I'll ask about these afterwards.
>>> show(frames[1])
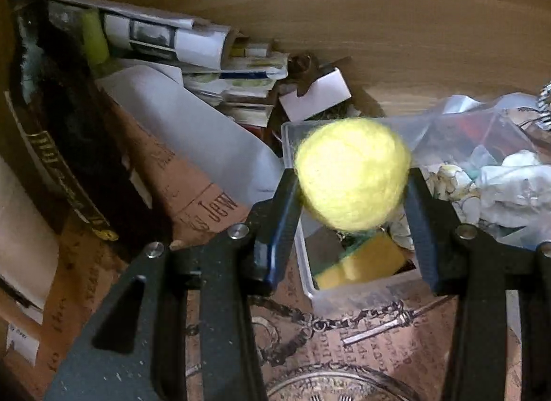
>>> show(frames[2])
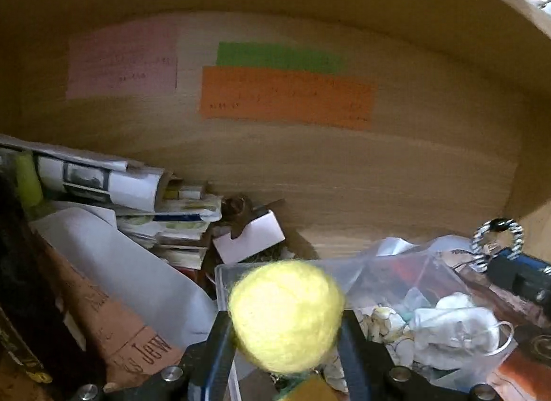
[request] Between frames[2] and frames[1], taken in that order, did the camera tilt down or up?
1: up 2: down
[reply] 2
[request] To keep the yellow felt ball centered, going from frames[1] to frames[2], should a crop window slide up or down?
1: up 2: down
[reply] 2
